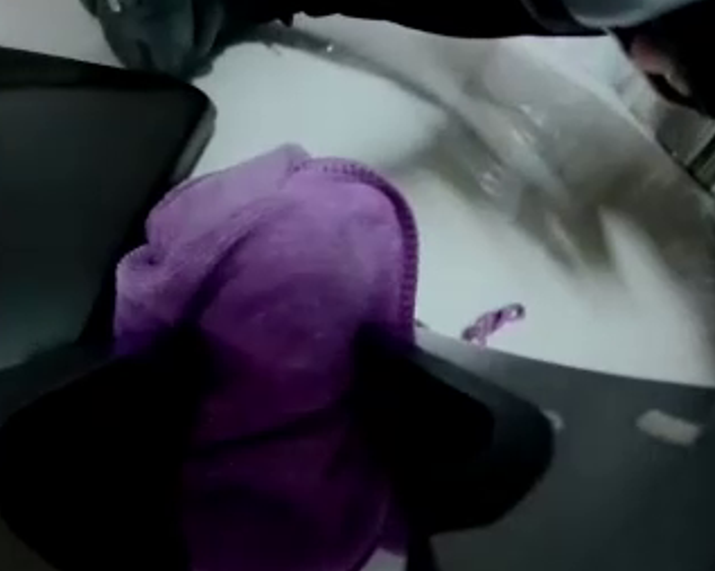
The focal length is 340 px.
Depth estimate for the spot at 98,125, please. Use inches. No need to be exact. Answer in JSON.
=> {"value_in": 4}
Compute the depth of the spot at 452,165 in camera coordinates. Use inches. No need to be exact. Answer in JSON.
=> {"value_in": 8}
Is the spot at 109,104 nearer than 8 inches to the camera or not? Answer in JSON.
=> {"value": true}
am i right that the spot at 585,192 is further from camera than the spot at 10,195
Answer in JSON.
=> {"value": true}
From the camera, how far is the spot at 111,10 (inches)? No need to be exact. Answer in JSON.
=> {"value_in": 5}
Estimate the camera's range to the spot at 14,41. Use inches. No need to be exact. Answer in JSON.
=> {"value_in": 5}
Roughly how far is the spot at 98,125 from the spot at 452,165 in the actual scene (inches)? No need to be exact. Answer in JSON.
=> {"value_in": 8}
